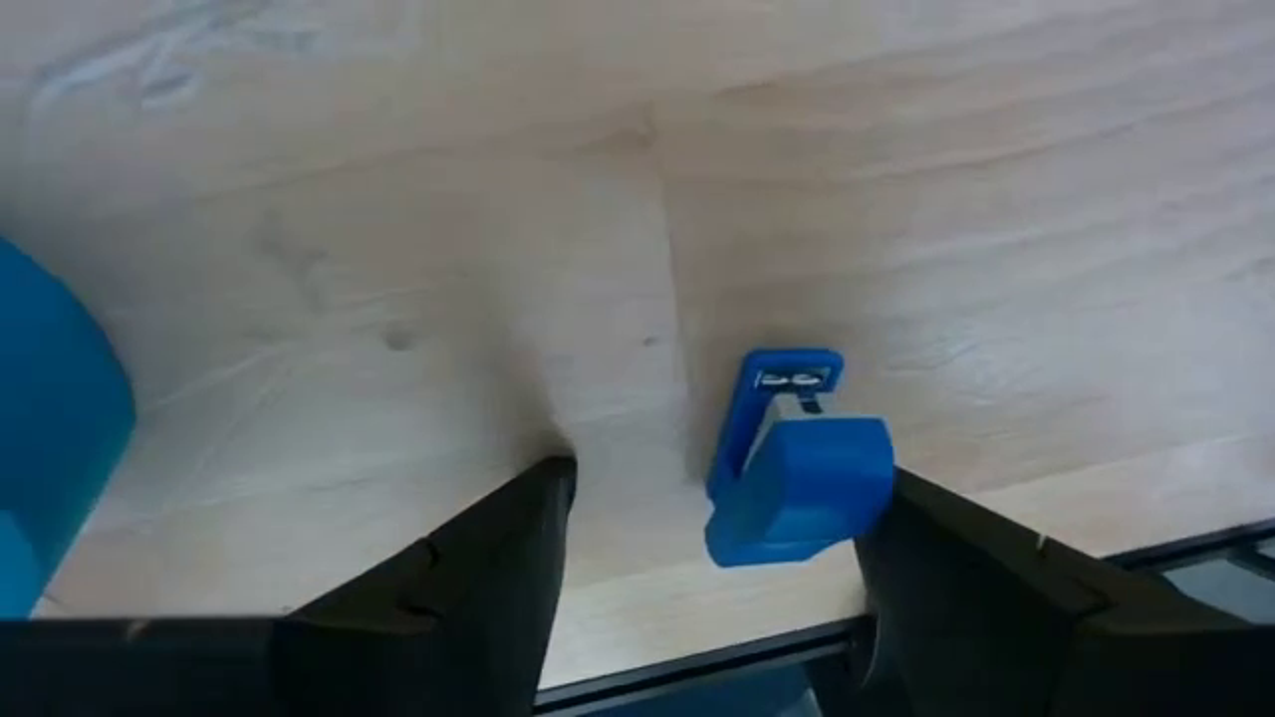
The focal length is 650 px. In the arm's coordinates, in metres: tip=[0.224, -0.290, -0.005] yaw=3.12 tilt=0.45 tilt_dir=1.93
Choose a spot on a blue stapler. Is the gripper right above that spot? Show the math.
Blue stapler: pixel (803, 461)
Going straight down, the gripper lands at: (702, 477)
Gap right in the picture ≈ 0.008 m
Gap up in the picture ≈ 0.023 m
Picture right, in the arm's axes = (cos(yaw), sin(yaw)) = (cos(3.12), sin(3.12)) = (-1.000, 0.022)
Picture up, in the arm's axes = (-sin(yaw), cos(yaw)) = (-0.022, -1.000)
Move = gap right * picture right + gap up * picture up = 0.008 * (-1.000, 0.022) + 0.023 * (-0.022, -1.000) = (-0.009, -0.023) m
Goal = tip + move = (0.224, -0.290) + (-0.009, -0.023) = (0.215, -0.313) m
Length of the move = sqrt((-0.009)^2 + (-0.023)^2) = 0.025 m
Lined up (within 0.02 m)? 0.025 >= 0.02, so no
